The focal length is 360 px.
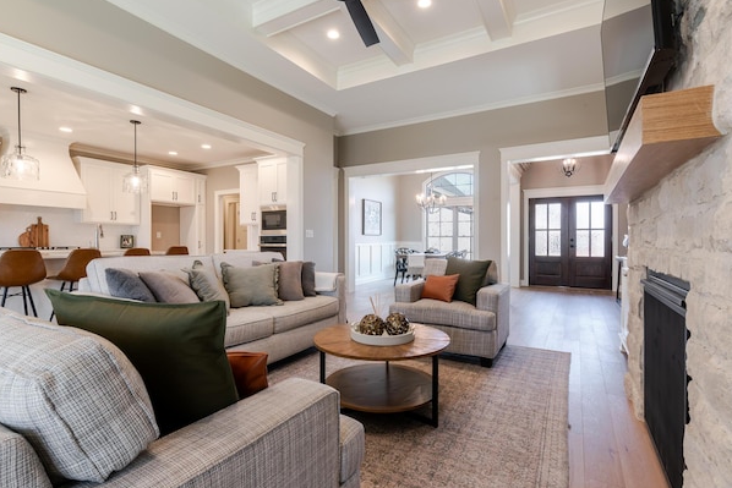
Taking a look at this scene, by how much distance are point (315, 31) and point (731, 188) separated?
3.79 metres

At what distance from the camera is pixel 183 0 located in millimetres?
3019

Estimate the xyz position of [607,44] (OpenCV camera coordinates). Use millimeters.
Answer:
(1350, -1113, 1969)

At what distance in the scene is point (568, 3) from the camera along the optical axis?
3.22 m

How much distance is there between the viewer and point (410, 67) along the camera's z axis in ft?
13.5

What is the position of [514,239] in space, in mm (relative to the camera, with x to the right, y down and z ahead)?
(3380, -109, 8060)

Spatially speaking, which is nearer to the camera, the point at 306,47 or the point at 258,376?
the point at 258,376

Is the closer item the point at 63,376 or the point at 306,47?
the point at 63,376

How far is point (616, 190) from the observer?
199 centimetres

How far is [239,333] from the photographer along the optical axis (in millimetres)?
2544

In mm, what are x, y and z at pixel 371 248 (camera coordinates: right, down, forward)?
(145, 124, 8921)

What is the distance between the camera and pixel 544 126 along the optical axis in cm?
469

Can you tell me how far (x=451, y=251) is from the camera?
9517 mm

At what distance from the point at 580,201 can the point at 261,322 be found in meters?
7.34

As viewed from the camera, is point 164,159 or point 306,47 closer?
point 306,47

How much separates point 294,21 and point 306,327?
110 inches

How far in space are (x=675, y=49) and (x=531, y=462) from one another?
6.12 feet

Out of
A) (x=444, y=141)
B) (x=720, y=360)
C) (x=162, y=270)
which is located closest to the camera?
(x=720, y=360)

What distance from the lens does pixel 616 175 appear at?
179 cm

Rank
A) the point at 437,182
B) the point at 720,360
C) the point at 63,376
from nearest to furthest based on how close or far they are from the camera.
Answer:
the point at 63,376
the point at 720,360
the point at 437,182

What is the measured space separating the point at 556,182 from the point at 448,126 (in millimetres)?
3768

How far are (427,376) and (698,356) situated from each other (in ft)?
4.93

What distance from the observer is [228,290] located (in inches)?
121
